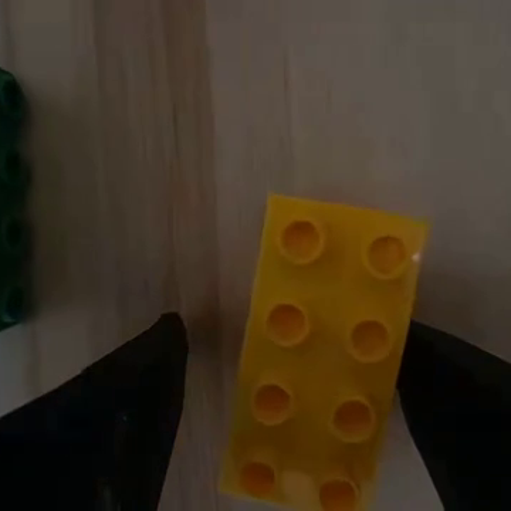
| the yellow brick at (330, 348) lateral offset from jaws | 3 mm to the right |
